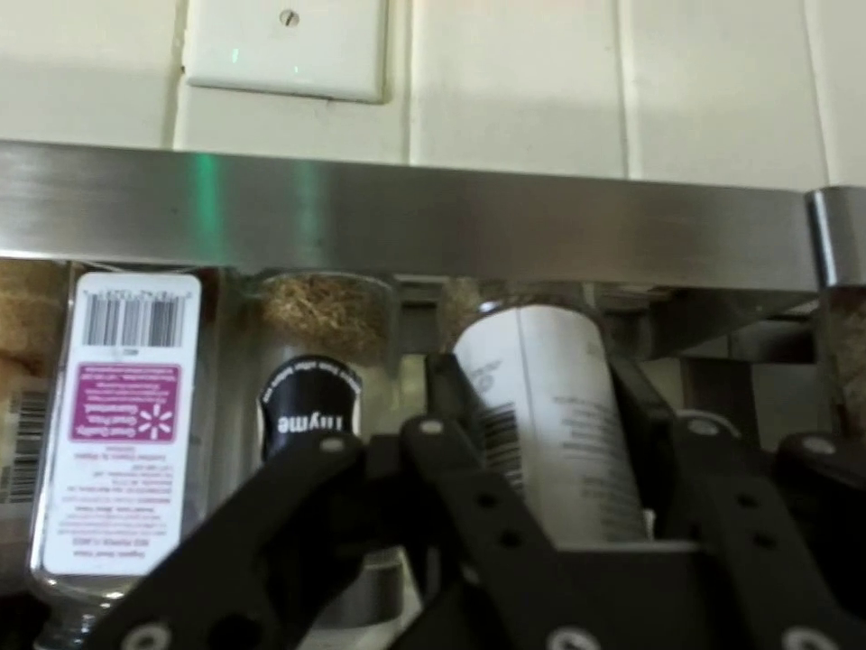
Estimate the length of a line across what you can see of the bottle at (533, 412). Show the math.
Actual span ≈ 3.1 cm
Edges: (480, 424), (614, 394)
Span in the image = √((614 - 480)² + (424 - 394)²) = 137 px
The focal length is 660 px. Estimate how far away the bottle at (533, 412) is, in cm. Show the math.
Distance from the camera = focal length × actual span / span in the image = 660 × 3.1 / 137 = 14.9 cm
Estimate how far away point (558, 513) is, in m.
0.128
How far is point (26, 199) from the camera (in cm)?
13.0
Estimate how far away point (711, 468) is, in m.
0.111
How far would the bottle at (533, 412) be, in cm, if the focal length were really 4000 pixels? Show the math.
Distance from the camera = focal length × actual span / span in the image = 4000 × 3.1 / 137 = 90.5 cm
